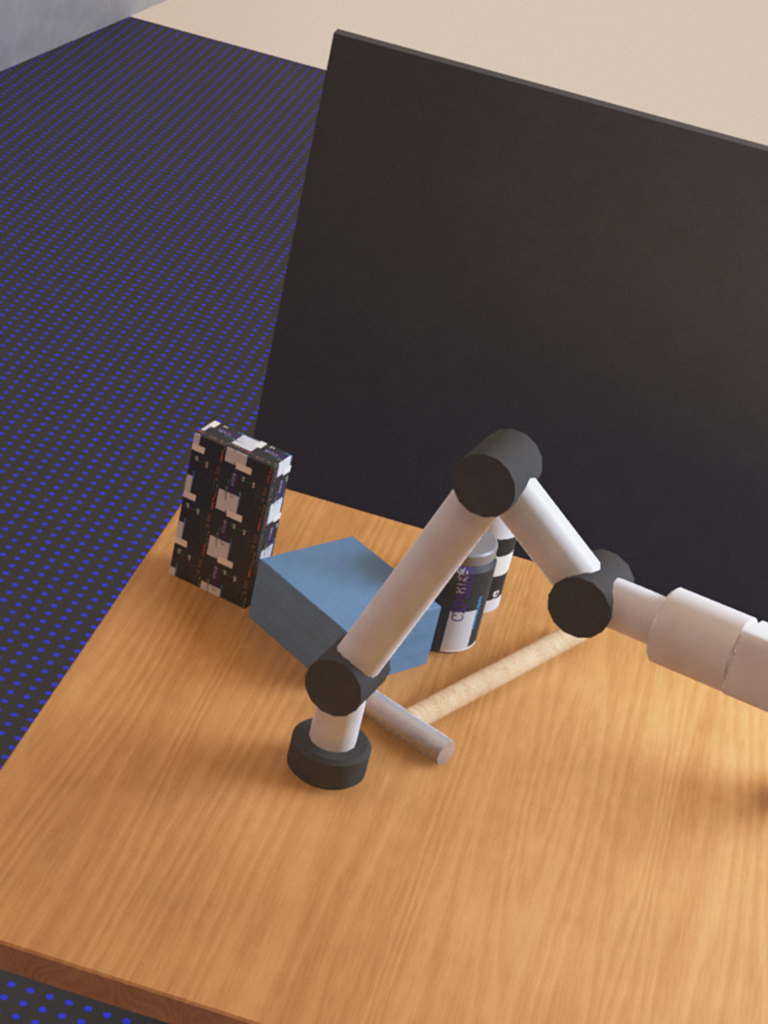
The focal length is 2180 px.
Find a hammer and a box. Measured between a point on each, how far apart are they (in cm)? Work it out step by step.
Hammer: at (459, 696), depth ≈ 217.5 cm
Box: at (229, 512), depth ≈ 223.7 cm
Difference across the image ≈ 29.7 cm
Depth difference = 223.7 - 217.5 = 6.2 cm
Straight-line distance = sqrt(difference across the image^2 + depth difference^2) = sqrt(29.7^2 + 6.2^2) = 30.3 cm
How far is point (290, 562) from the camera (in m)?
2.23
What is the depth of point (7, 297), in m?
4.93
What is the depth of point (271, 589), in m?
2.22
